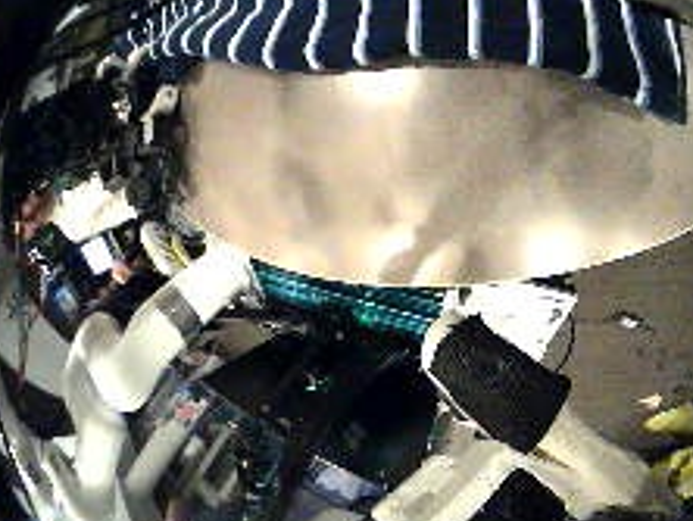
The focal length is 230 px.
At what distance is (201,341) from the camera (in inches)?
50.73

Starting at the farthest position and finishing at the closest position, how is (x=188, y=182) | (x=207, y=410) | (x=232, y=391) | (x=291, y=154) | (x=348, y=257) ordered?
(x=207, y=410) > (x=232, y=391) > (x=188, y=182) > (x=348, y=257) > (x=291, y=154)

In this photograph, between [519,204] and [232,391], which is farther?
[232,391]

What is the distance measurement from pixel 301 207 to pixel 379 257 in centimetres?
8.0

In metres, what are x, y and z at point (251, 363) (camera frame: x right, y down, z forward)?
(-0.177, 0.179, 0.395)

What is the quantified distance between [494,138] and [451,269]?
0.314 ft

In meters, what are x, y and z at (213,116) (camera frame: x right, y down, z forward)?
(-0.132, -0.138, 0.197)

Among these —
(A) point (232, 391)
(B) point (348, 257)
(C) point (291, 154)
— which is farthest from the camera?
(A) point (232, 391)

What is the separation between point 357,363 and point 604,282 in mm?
1092

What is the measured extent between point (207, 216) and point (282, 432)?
0.286 meters

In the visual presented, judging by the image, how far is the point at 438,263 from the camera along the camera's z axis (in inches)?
6.59

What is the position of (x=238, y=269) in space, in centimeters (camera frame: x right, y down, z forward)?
(-19.1, 1.4, 41.0)

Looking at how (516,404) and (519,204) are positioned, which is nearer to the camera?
(516,404)

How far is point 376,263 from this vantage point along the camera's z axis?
198 millimetres

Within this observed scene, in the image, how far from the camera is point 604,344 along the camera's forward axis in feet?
2.296

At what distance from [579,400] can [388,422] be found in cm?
181.4

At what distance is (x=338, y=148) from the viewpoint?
15.8cm

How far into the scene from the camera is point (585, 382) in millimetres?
853

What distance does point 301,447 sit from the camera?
212 millimetres

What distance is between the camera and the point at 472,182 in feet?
0.411

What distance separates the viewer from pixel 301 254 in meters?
0.239

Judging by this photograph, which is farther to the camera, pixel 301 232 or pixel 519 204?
pixel 301 232
